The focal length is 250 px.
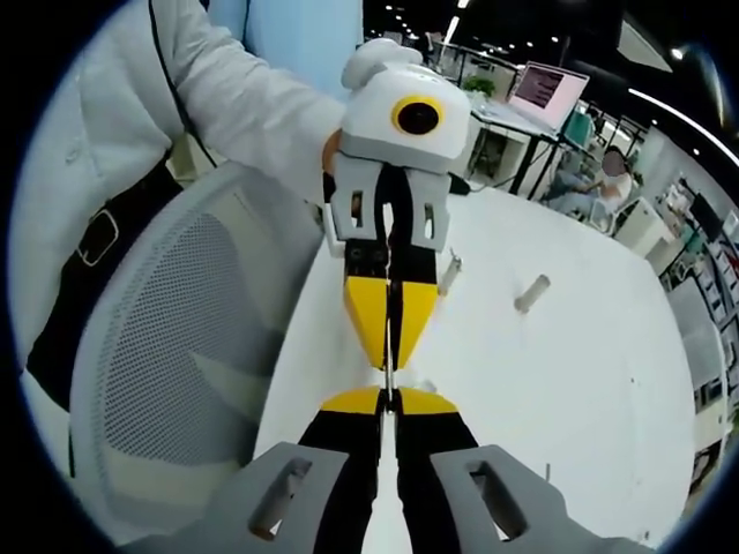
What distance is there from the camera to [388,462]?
18.4 cm

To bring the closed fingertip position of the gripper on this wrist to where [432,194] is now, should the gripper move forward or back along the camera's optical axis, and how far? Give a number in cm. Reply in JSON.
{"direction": "forward", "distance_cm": 2.6}

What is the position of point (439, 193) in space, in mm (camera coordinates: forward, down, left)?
(153, -58, -38)

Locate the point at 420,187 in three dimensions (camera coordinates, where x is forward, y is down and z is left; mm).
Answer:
(151, -61, -25)

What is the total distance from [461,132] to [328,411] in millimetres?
155

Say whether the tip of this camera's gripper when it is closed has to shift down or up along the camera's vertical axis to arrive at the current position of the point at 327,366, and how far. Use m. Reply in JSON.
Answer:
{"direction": "down", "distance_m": 0.027}

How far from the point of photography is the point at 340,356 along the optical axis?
24.7 cm

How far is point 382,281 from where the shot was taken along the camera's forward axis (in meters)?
0.122

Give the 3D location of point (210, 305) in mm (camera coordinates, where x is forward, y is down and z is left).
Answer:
(195, 24, 168)

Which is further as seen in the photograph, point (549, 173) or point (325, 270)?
point (549, 173)

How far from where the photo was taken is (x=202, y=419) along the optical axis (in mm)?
167

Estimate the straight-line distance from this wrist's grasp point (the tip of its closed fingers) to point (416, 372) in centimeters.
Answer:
12.9

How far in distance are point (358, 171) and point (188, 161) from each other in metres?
2.537

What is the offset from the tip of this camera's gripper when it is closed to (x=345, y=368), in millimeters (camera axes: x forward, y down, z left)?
(114, 29, 42)

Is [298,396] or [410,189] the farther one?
[298,396]

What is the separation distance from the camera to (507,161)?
183.7cm

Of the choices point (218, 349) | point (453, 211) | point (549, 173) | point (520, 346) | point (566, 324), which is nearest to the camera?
point (218, 349)

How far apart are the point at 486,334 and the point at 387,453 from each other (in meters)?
0.185

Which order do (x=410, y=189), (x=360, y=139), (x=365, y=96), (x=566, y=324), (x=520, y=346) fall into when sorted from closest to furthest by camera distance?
(x=365, y=96) → (x=360, y=139) → (x=410, y=189) → (x=520, y=346) → (x=566, y=324)

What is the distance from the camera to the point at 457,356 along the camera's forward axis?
262 mm

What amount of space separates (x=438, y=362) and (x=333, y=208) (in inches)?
7.94

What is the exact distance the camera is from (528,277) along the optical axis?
1.173ft

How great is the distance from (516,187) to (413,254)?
0.907 m

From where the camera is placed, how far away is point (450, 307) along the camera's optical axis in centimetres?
30.3

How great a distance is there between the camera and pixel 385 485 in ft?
0.552

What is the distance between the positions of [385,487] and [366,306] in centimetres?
18.7

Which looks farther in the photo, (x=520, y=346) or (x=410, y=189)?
(x=520, y=346)
